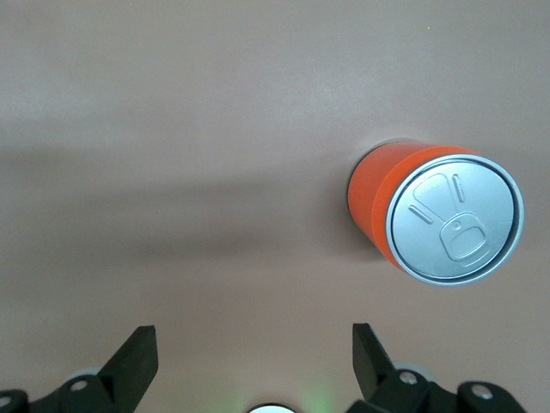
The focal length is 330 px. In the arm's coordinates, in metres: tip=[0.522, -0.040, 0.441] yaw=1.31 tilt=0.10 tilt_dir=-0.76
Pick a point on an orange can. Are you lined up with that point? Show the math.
Orange can: pixel (434, 215)
Going straight down, the gripper lands at: (281, 189)
Gap right in the picture ≈ 0.190 m
Gap up in the picture ≈ -0.002 m
Picture right, in the arm's axes = (cos(yaw), sin(yaw)) = (cos(1.31), sin(1.31)) = (0.258, 0.966)
Picture up, in the arm's axes = (-sin(yaw), cos(yaw)) = (-0.966, 0.258)
Move = gap right · picture right + gap up · picture up = 0.190 · (0.258, 0.966) + (-0.002) · (-0.966, 0.258) = (0.051, 0.183) m
Target = tip + move = (0.522, -0.040) + (0.051, 0.183) = (0.573, 0.143) m
Distance to move = √(0.051² + 0.183²) = 0.190 m
Lined up (within 0.02 m)? 0.190 ≥ 0.02, so no
